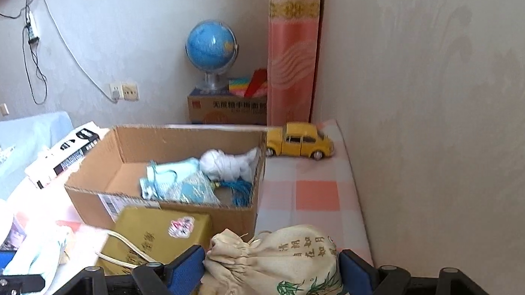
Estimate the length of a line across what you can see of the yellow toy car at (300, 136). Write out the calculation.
True size ≈ 5.1 cm
Opposite edges: (299, 155), (301, 122)
Apparent size = √((301 - 299)² + (155 - 122)²) = 33 px
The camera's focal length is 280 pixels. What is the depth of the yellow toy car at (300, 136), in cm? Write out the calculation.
Depth = focal length × true size / apparent size = 280 × 5.1 / 33 = 43.3 cm
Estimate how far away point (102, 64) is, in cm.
114.0
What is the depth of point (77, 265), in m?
0.263
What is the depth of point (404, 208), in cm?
23.2
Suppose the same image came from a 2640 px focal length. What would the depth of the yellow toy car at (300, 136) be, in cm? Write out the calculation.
Depth = focal length × true size / apparent size = 2640 × 5.1 / 33 = 408.0 cm
